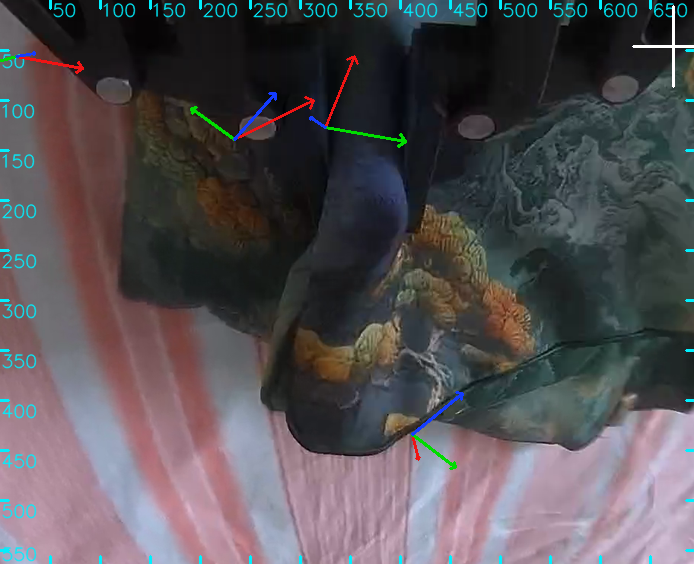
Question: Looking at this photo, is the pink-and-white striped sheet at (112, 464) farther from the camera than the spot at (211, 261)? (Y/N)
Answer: Y.

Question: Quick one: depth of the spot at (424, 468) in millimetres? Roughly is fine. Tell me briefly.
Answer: Somewhere near 278 mm.

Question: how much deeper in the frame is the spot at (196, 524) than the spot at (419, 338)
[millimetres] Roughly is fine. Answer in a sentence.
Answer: The spot at (196, 524) sits 75 mm further back.

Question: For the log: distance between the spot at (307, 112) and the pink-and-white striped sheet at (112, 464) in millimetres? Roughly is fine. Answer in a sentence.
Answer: That's roughly 214 mm.

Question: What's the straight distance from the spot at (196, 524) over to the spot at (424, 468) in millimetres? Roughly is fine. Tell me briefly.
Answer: About 150 mm, straight-line.

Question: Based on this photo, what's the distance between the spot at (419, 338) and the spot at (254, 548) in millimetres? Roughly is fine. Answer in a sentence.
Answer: It's about 211 mm.

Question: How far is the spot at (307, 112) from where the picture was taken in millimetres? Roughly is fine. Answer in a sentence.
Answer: The camera is 82 mm from the spot at (307, 112).

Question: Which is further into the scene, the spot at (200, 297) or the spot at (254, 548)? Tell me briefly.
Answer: Farther: the spot at (254, 548)

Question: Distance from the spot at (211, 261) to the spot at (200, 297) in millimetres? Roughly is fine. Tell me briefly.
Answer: Around 16 mm, point to point.

